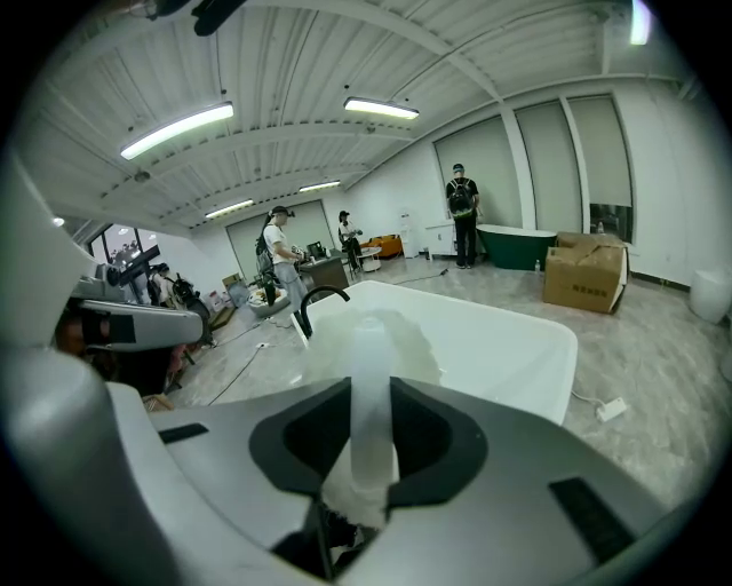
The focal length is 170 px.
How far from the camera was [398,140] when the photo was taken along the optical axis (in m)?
3.128

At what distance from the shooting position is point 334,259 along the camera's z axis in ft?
7.316

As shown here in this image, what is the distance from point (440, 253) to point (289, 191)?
4.828m

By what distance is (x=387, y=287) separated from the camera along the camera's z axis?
1.258 m

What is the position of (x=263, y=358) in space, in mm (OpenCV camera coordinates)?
(-1223, 739, 1730)

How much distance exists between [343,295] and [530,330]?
75.5 cm

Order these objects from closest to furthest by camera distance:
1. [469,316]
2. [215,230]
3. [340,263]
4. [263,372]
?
[469,316] → [263,372] → [340,263] → [215,230]

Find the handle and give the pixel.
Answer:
[370,350]

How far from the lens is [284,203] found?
488.5 centimetres

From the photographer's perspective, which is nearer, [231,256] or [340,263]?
[340,263]

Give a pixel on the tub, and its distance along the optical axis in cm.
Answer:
(491, 338), 67.4 cm

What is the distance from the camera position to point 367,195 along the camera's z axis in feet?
16.749

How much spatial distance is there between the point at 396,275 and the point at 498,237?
1.864 meters

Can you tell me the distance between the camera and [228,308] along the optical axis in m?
4.176

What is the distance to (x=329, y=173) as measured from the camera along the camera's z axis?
3.914 m

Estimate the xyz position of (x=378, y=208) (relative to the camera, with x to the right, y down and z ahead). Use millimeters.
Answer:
(232, -2635, 5003)

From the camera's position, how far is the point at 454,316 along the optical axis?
0.826 metres

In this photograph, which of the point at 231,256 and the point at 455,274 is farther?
the point at 231,256

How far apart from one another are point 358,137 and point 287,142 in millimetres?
1397
